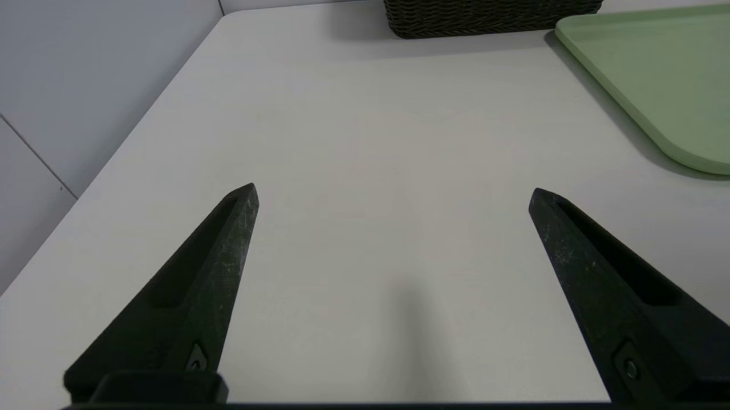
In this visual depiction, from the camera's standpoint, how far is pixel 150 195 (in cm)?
27.8

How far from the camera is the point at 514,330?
179mm

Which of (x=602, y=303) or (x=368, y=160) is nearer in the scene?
(x=602, y=303)

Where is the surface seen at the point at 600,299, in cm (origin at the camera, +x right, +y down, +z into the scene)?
(5.5, 2.2, 8.5)

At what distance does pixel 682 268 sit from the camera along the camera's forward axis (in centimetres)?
19.4

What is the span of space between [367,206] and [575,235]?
0.531ft

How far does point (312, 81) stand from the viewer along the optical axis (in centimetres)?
38.6

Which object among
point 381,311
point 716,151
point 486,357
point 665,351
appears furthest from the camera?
point 716,151

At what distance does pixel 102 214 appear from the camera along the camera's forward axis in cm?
26.7

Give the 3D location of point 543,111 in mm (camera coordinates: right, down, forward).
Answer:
(151, -81, 309)

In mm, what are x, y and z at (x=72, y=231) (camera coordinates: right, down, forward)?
(-206, 17, 257)

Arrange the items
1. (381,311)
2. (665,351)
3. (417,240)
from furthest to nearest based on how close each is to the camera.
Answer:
(417,240), (381,311), (665,351)

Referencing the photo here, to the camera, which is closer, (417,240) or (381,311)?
(381,311)

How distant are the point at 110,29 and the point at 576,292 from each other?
1.388 feet

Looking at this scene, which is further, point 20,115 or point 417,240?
point 20,115

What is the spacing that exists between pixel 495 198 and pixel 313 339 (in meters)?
0.145

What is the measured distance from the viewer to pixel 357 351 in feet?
0.588

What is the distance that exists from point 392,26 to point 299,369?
15.82 inches

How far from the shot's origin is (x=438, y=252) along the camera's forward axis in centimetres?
21.6

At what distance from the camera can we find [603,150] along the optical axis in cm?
26.8

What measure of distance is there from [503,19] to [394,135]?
23.2 cm

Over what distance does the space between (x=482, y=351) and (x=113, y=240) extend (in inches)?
9.54

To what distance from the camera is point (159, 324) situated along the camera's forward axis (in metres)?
0.068
